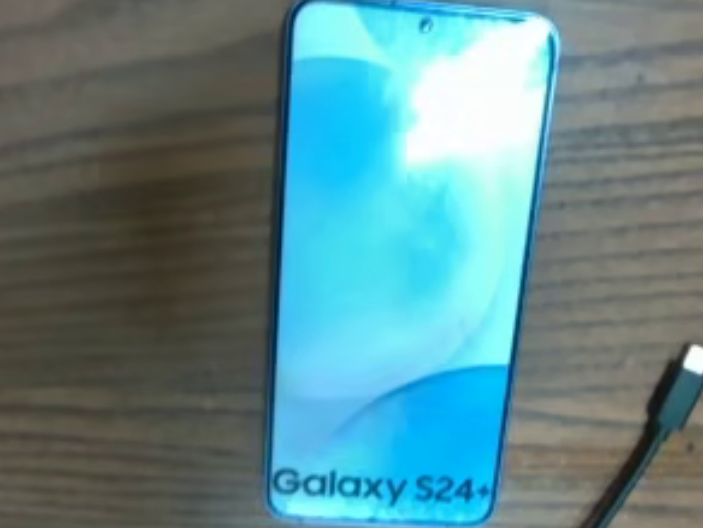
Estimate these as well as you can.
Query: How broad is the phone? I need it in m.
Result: 0.074 m
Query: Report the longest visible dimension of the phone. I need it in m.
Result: 0.156 m
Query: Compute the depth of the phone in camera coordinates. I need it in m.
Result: 0.217 m
